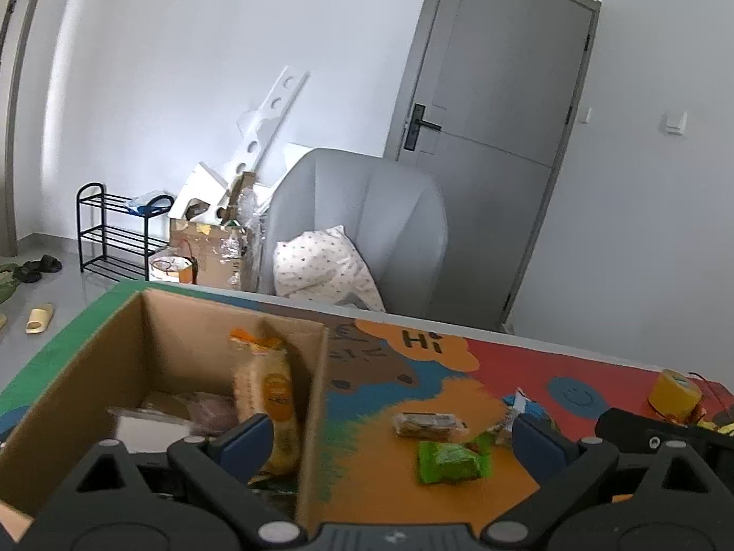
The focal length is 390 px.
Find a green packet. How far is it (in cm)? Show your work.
Position in the image: (450, 462)
Edge pixels: (415, 465), (491, 455)
Span in pixels = sqrt((491 - 415)^2 + (465 - 455)^2) = 77 px
Physical span ≈ 6.3 cm
Distance = focal length * physical span / span in pixels = 390 * 6.3 / 77 = 31.9 cm
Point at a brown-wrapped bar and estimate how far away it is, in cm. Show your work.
Position in the image: (426, 425)
Edge pixels: (392, 425), (468, 428)
Span in pixels = sqrt((468 - 392)^2 + (428 - 425)^2) = 76 px
Physical span ≈ 7.0 cm
Distance = focal length * physical span / span in pixels = 390 * 7.0 / 76 = 35.9 cm
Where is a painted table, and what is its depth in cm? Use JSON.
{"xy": [503, 362], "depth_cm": 50.4}
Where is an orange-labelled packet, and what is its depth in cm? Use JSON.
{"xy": [271, 393], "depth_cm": 24.0}
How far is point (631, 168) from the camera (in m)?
1.19
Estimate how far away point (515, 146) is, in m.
1.74
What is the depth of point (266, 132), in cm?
156.3
